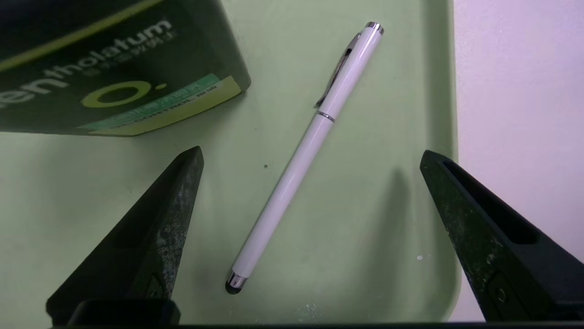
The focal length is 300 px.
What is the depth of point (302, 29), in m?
0.137
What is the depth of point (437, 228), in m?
0.143
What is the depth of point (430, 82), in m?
0.140
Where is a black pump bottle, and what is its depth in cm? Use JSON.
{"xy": [114, 68], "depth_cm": 6.0}
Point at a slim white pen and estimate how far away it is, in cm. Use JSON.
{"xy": [300, 169], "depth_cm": 13.6}
